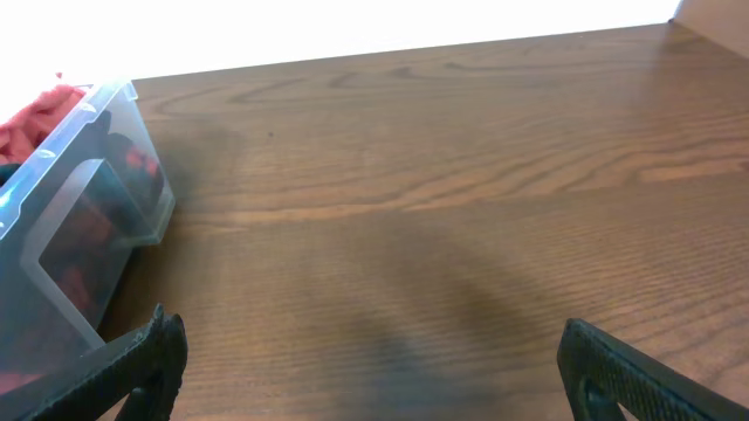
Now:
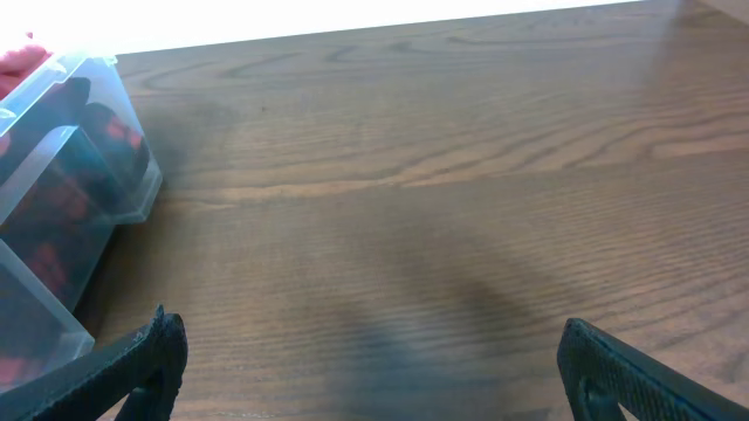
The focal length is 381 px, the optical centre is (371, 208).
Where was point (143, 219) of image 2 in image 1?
[158, 241]
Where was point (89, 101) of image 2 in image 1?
[110, 131]
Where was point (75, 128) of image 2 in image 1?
[101, 160]
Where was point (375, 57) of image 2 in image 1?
[376, 83]
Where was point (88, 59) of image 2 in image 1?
[113, 97]
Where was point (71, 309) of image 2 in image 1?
[96, 327]
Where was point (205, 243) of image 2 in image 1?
[217, 265]
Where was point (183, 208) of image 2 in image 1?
[195, 231]
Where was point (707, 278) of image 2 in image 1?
[687, 299]
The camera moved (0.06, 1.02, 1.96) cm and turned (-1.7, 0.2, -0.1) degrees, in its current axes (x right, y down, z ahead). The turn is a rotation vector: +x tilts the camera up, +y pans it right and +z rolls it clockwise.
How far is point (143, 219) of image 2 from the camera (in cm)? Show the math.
Same point in image 1: (158, 241)
Lens distortion: small
Without the rotation = (158, 241) rotated by (1.7, -0.2, 0.1) degrees = (157, 229)
Parallax in x = 157 - 143 = 14 px
Pixels from centre = 157 - 371 = -214 px
Depth = (focal length × move right - pixels from centre × move ahead) / parallax = (381 × 0.06 - (-214) × 1.96) / 14 = (22.86 - (-419.44)) / 14 = 442.3 / 14 = 31.6 cm
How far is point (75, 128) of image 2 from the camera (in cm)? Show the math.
Same point in image 1: (101, 160)
Lens distortion: small
Without the rotation = (101, 160) rotated by (1.7, -0.2, 0.1) degrees = (98, 148)
Parallax in x = 98 - 75 = 23 px
Pixels from centre = 98 - 371 = -273 px
Depth = (focal length × move right - pixels from centre × move ahead) / parallax = (381 × 0.06 - (-273) × 1.96) / 23 = (22.86 - (-535.08)) / 23 = 557.94 / 23 = 24.3 cm
